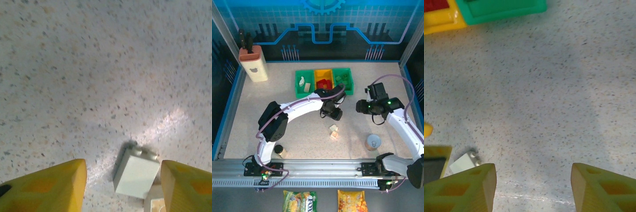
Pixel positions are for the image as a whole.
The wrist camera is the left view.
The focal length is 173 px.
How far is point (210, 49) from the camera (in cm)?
15.8
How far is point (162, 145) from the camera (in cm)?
17.0
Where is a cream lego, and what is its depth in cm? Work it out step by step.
Pixel: (135, 177)
Edge pixels: (118, 165), (153, 181)
Size in the image = √((153 - 118)² + (181 - 165)²) = 38 px
Actual size ≈ 3.5 cm
Distance = focal length × actual size / size in the image = 173 × 3.5 / 38 = 15.9 cm
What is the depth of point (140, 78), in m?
0.153
